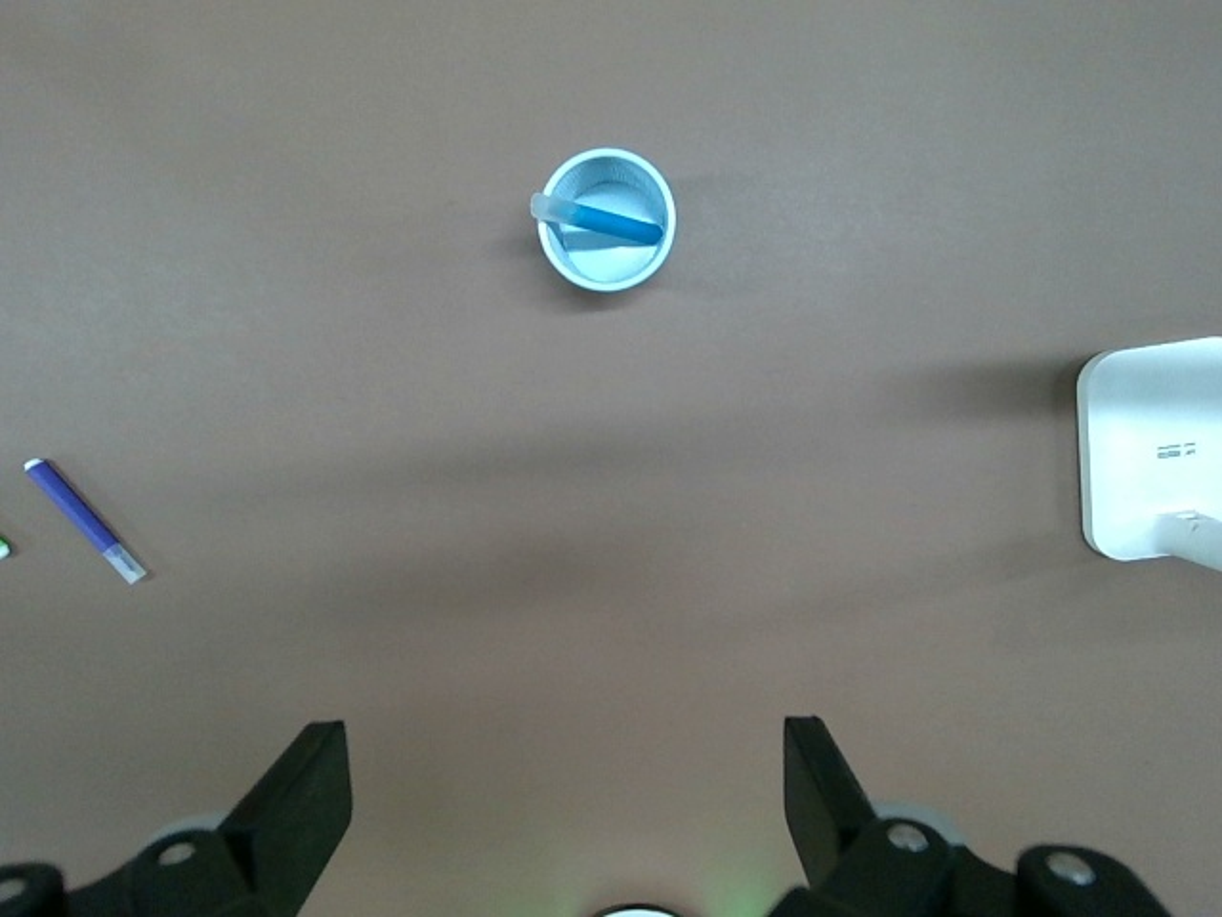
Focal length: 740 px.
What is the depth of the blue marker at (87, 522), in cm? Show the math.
Physical size ≈ 13.0 cm
Edges: (32, 461), (139, 578)
Size in pixels = √((139 − 32)² + (578 − 461)²) = 159 px
Distance from the camera = focal length × physical size / size in pixels = 740 × 13.0 / 159 = 60.5 cm
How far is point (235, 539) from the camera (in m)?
0.634
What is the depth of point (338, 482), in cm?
62.0
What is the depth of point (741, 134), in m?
0.557
